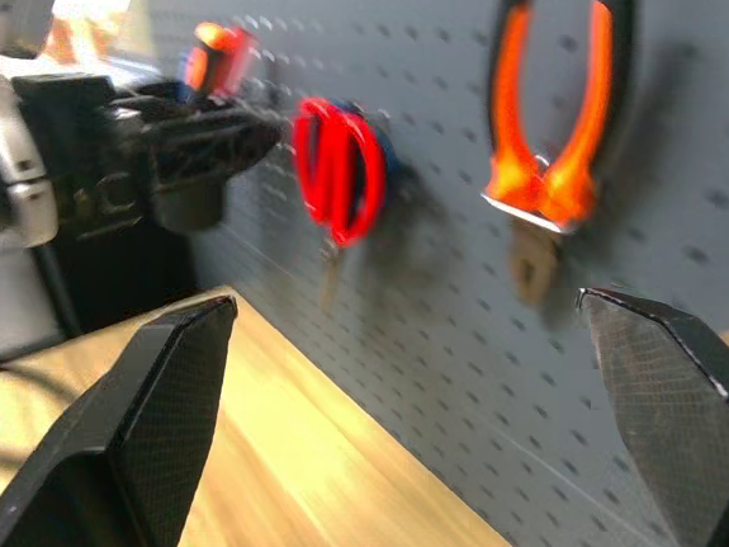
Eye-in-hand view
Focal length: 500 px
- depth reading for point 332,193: 30.3 cm
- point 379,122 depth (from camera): 30.8 cm
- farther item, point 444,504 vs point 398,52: point 444,504
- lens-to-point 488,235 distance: 26.7 cm
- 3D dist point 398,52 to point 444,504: 31.4 cm
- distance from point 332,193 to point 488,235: 9.7 cm
